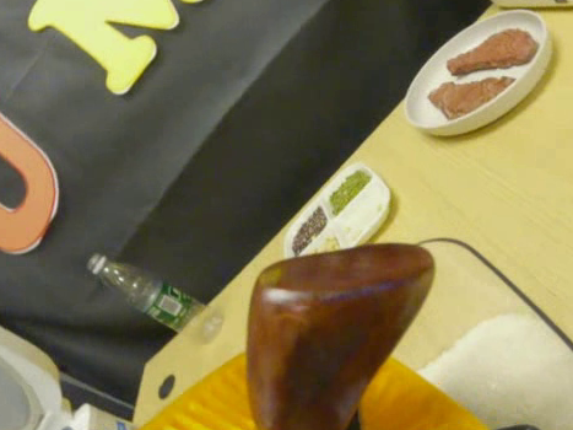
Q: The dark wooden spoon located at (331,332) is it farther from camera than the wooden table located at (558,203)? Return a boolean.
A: False
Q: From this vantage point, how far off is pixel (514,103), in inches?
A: 12.9 in
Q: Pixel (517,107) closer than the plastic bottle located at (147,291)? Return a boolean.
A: True
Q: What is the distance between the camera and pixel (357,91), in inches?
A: 24.2 in
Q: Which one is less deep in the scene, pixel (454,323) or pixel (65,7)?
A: Pixel (454,323)
